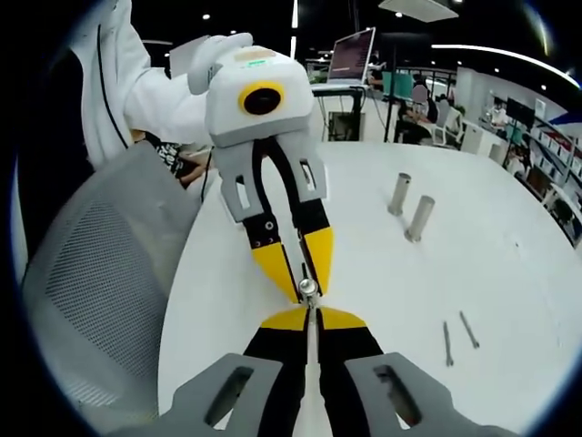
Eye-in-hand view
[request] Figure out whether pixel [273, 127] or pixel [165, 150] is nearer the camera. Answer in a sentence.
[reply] It looks like pixel [273, 127] is nearer.
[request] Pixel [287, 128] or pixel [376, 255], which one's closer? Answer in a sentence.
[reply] That's pixel [287, 128].
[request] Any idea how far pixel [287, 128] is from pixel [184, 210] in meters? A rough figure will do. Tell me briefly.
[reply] roughly 0.24 meters
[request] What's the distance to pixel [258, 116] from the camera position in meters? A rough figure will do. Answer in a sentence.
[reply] It's 0.11 meters away.
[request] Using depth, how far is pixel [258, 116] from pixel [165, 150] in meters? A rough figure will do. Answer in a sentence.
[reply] It's about 0.98 meters.
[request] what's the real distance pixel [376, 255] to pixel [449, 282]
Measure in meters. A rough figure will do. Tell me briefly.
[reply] roughly 0.11 meters
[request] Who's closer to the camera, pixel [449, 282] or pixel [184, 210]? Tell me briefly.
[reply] Should be pixel [449, 282].
